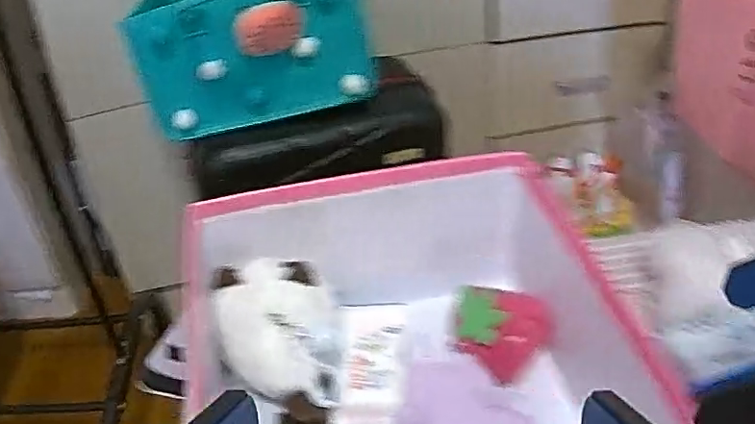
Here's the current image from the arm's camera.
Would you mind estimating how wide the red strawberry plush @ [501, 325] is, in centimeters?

5.9 centimeters or so.

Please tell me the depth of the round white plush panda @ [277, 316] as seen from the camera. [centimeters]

Approximately 38.6 centimeters.

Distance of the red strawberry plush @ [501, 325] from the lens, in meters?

Its depth is about 0.418 meters.

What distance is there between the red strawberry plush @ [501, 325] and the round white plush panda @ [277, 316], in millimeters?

~130 millimeters

